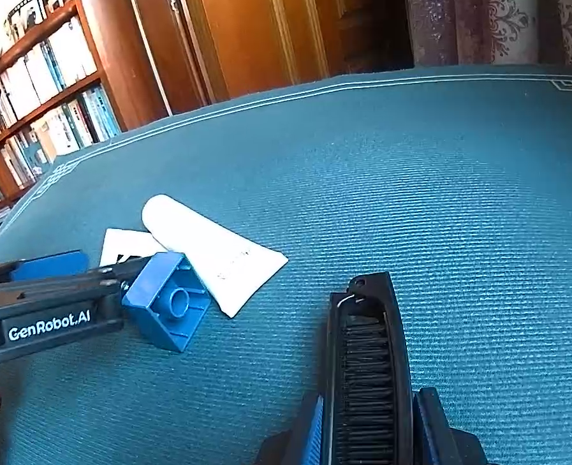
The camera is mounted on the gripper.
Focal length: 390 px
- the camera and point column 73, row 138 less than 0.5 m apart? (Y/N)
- N
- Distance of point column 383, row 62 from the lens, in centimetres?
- 76.2 cm
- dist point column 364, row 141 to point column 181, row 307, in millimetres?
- 168 mm
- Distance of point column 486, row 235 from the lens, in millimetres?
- 160 mm
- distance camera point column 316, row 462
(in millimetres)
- 85 mm
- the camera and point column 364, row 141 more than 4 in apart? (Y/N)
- Y
